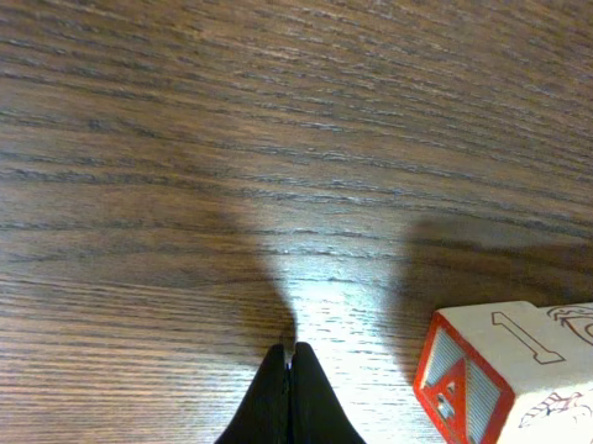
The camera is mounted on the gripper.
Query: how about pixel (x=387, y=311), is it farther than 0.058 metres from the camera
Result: Yep
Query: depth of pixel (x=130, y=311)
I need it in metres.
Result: 0.083
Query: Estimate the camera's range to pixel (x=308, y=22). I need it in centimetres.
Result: 6.9
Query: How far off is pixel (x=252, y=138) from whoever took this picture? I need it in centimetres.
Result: 7.5
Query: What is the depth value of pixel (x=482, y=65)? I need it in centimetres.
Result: 8.1
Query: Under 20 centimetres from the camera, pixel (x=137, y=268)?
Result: Yep
